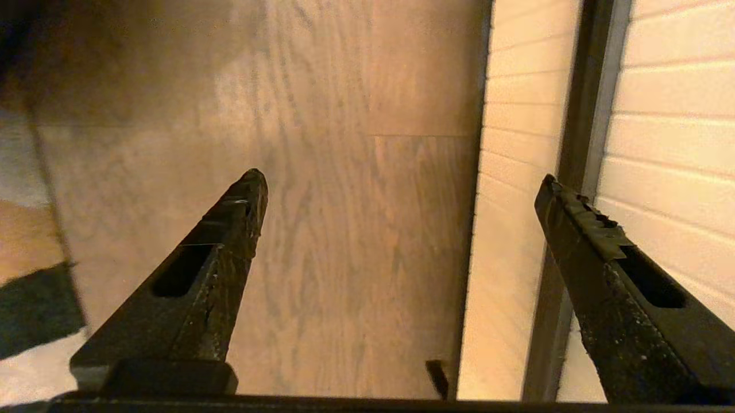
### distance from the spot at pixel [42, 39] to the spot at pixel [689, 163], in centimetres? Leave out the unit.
51.4

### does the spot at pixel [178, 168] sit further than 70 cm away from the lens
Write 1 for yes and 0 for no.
0

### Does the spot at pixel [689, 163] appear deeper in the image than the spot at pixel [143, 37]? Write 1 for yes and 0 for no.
0

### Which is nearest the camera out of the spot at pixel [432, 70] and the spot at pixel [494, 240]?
spot at pixel [494, 240]

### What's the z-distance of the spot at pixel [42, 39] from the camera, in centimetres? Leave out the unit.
35.6

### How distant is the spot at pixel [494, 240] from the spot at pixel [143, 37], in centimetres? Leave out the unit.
40.0

